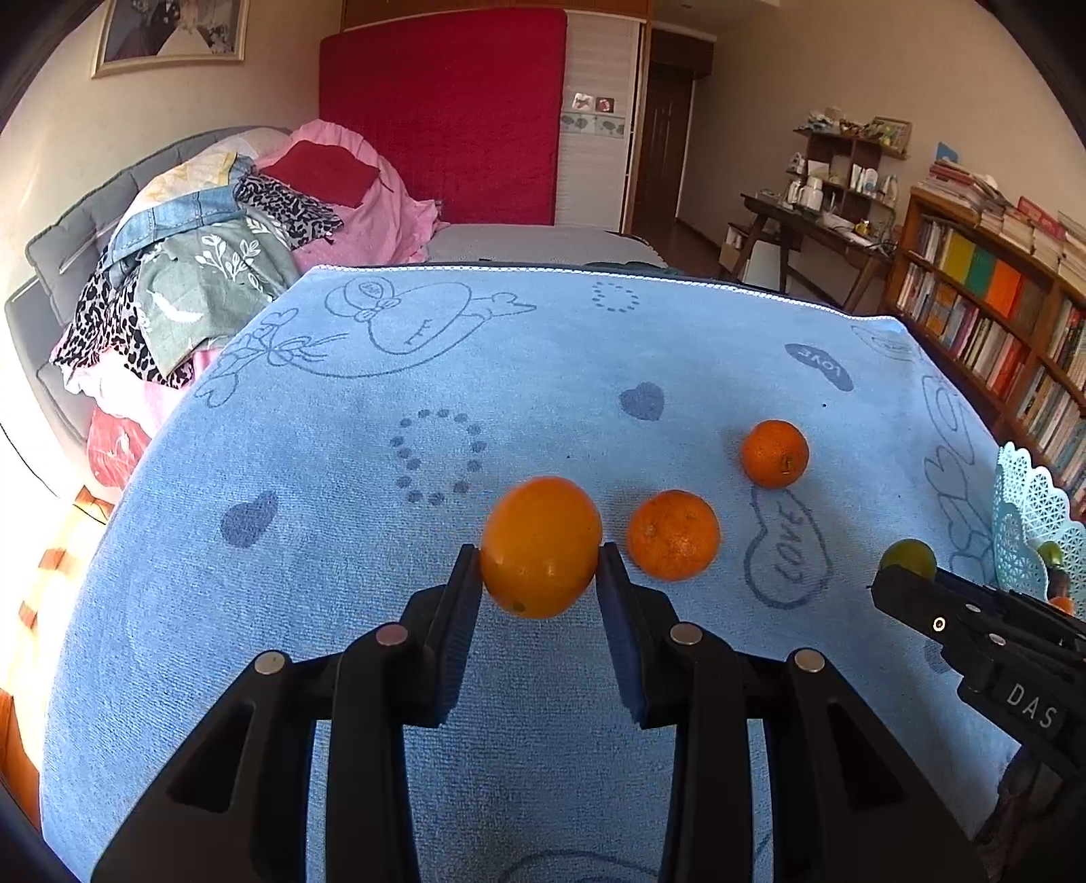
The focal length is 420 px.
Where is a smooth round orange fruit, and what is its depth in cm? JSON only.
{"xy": [544, 532], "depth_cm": 11.1}
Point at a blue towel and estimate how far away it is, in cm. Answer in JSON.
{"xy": [322, 476], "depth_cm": 19.3}
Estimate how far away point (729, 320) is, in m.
0.370
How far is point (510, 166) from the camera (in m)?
2.386
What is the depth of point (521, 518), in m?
0.114
